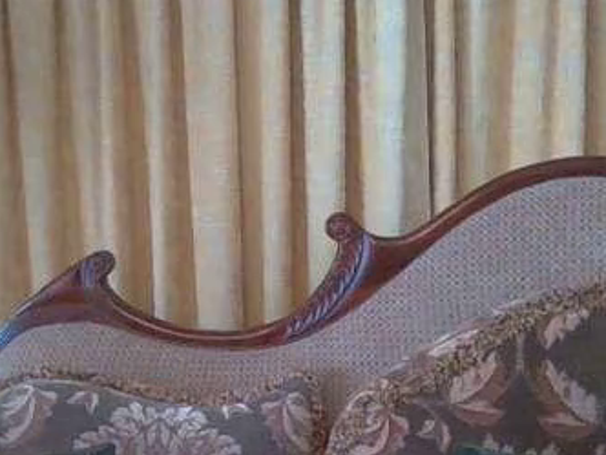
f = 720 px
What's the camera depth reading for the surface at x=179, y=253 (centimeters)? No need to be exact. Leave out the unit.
217
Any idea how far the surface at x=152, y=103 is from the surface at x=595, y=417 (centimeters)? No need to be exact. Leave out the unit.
147
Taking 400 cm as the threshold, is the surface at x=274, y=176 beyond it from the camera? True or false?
False
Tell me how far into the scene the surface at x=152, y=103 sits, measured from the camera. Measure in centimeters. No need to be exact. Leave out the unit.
213
